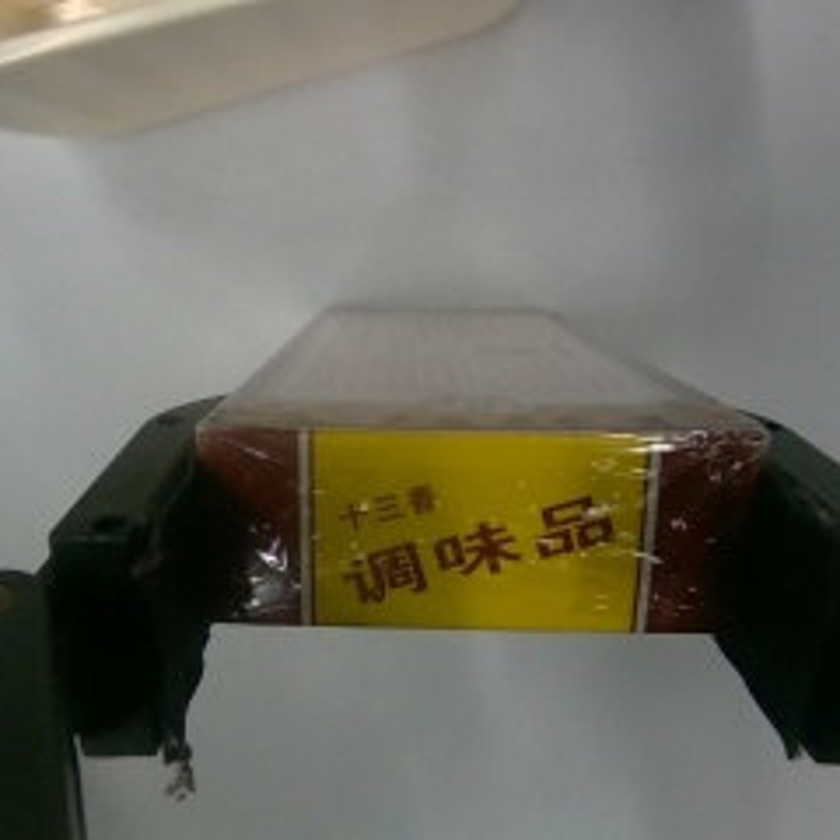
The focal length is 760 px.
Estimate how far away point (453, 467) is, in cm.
6.8
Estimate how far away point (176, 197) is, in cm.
19.5
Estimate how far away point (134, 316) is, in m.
0.203
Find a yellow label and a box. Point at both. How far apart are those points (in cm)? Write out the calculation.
Yellow label: pixel (477, 526), depth ≈ 6.9 cm
Box: pixel (467, 477), depth ≈ 6.8 cm
Difference in the image plane ≈ 0.5 cm
Depth difference = 6.9 - 6.8 = 0.1 cm
Distance = √(difference in the image plane² + depth difference²) = √(0.5² + 0.1²) = 0.5 cm
